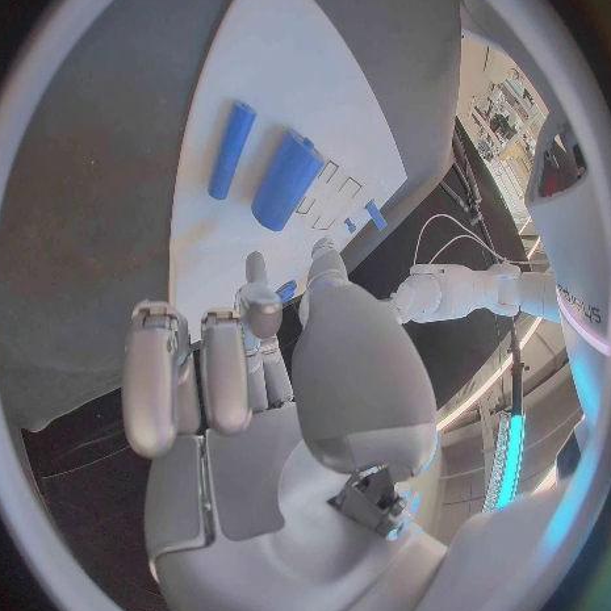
Find the depth of the surface at (439, 222). A rough figure will do. -> approximately 0.60 meters
From the camera's point of view, is the surface at (414, 246) more than 0.5 meters away? -> yes
Please identify which of the surface at (273, 118) and the surface at (440, 384) is nearest the camera. -> the surface at (273, 118)
Depth difference? the surface at (431, 350) vs. the surface at (189, 184). A rough figure will do. -> approximately 0.81 meters
